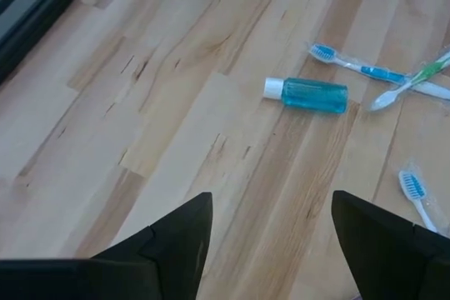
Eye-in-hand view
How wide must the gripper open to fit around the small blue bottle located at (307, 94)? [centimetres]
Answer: 3.1 centimetres.
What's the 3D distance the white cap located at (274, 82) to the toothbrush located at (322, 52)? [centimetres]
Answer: 7.1 centimetres.
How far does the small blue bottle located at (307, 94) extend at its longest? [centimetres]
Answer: 9.0 centimetres.
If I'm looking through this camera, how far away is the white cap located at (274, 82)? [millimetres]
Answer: 296 millimetres.
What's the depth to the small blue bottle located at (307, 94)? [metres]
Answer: 0.292 metres.
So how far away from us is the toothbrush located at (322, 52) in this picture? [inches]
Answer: 12.3 inches.
